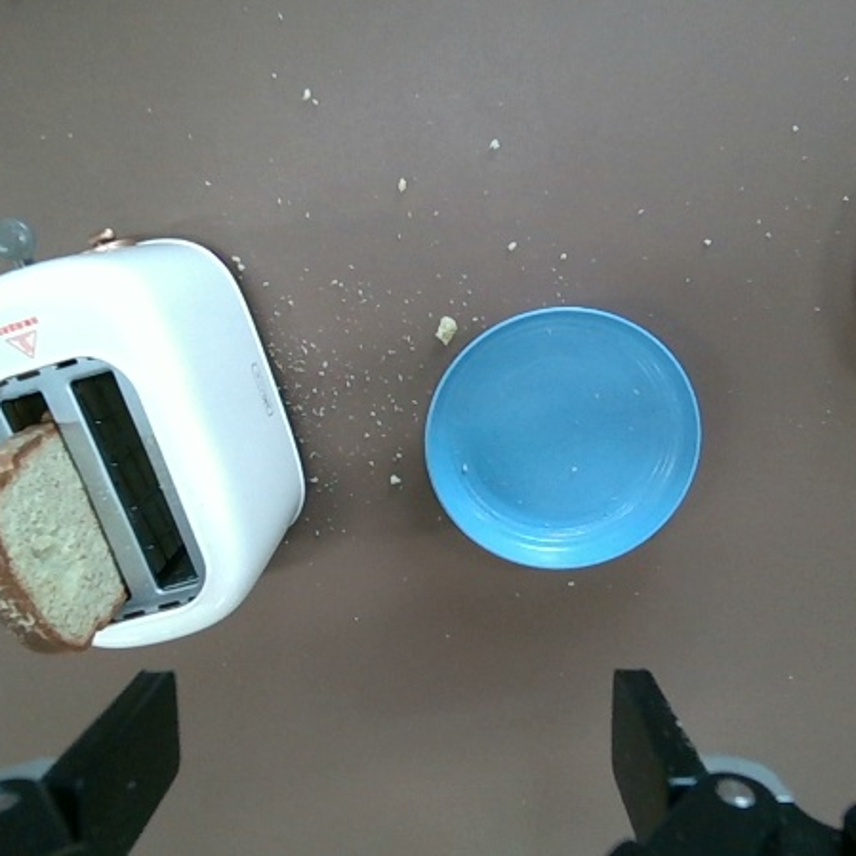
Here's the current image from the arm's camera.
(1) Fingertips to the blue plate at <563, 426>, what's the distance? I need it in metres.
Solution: The blue plate at <563, 426> lies roughly 0.397 m from the fingertips.
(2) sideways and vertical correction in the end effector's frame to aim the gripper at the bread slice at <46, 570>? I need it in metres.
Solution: To line the gripper up with the bread slice at <46, 570> in its own frame, it should move 0.185 m left and 0.035 m down.
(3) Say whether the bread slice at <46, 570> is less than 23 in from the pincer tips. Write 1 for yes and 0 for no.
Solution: 1
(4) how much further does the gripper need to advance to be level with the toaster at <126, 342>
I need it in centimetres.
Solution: Depth-wise, along the approach, the toaster at <126, 342> lies in front of the fingers by 22.1 cm.
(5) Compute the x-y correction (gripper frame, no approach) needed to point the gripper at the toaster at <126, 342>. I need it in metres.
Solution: The alignment correction needed for the toaster at <126, 342> in gripper coordinates is 0.153 m left and 0.076 m up.
